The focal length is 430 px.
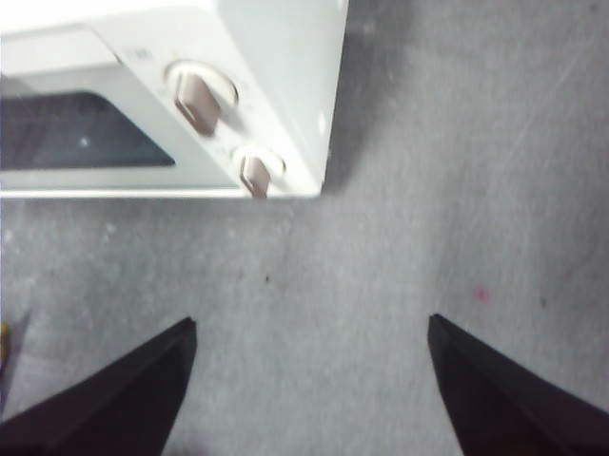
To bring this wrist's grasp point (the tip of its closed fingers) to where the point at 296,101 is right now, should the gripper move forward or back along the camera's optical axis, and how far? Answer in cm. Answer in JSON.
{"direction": "forward", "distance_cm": 13.9}

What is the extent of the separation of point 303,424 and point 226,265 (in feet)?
0.450

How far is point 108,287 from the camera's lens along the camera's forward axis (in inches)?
14.94

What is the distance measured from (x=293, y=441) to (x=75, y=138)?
259mm

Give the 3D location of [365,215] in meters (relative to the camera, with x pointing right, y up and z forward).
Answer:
(0.043, 0.009, 0.342)

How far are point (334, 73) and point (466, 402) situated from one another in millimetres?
304

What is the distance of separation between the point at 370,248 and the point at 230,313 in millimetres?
122

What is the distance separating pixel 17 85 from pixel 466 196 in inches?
11.88

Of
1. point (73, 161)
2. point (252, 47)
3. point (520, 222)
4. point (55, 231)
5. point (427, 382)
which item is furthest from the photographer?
point (55, 231)

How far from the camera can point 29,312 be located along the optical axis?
39.1cm

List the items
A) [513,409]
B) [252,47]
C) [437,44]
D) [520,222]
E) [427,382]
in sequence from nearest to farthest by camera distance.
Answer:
[513,409] → [252,47] → [427,382] → [520,222] → [437,44]

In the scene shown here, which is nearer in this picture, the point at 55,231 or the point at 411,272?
the point at 411,272

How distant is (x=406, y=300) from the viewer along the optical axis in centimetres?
30.7

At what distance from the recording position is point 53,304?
0.388 meters

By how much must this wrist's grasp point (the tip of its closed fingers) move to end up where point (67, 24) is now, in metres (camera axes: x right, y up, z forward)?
(-0.111, 0.121, 0.070)

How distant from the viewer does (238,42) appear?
0.631 ft

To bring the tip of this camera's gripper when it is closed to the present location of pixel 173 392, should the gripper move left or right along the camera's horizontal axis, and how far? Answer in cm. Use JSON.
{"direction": "left", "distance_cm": 3.5}

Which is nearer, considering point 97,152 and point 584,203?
point 584,203

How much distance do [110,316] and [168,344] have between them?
0.990 ft

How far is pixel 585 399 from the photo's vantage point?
255mm

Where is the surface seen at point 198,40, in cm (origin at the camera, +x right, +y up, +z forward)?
(-5.1, 8.3, 19.2)

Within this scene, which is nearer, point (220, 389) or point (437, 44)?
point (220, 389)

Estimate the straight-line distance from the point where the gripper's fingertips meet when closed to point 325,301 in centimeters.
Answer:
20.2

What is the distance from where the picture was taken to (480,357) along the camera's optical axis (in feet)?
0.308

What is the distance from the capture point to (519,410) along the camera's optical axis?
0.254 ft

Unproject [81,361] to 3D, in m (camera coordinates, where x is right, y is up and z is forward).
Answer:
(-0.191, -0.112, 0.357)

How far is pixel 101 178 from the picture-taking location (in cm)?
36.6
